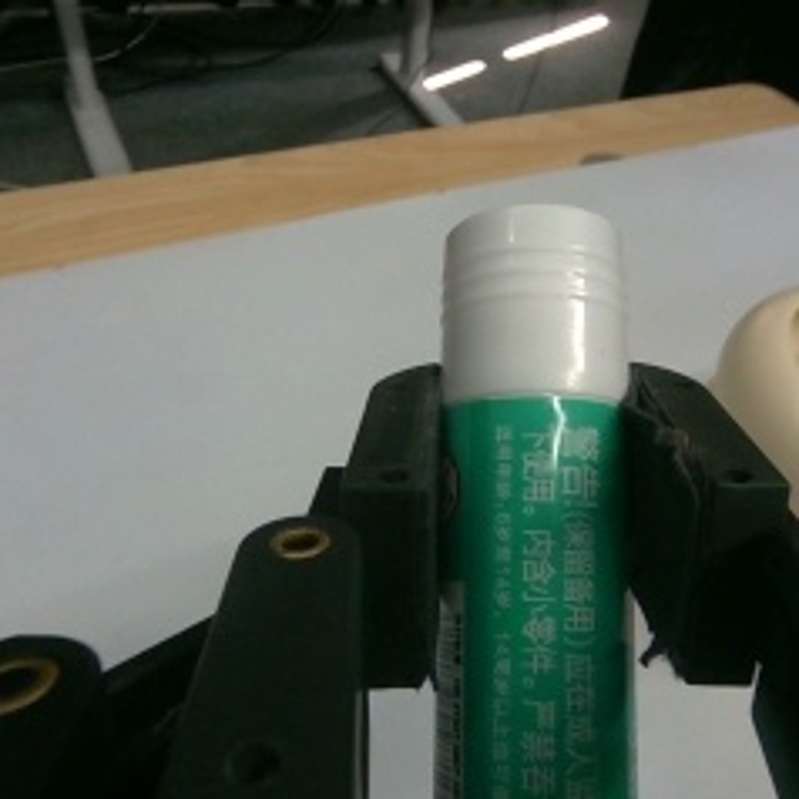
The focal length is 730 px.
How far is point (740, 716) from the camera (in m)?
0.235
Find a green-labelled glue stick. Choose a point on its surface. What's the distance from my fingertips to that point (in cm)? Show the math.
Where the fingertips would meet: at (525, 453), depth: about 11.4 cm
Green-labelled glue stick: at (535, 632), depth: about 8.6 cm
Forward = object depth - fingertip depth = 8.6 - 11.4 = -2.8 cm
Right of the fingertips: about -0.1 cm
Down from the fingertips: about 1.9 cm
Straight-line distance = sqrt(forward^2 + right^2 + down^2) = sqrt((-2.8)^2 + (-0.1)^2 + 1.9^2) = 3.4 cm
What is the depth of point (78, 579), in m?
0.231
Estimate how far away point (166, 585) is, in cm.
23.4
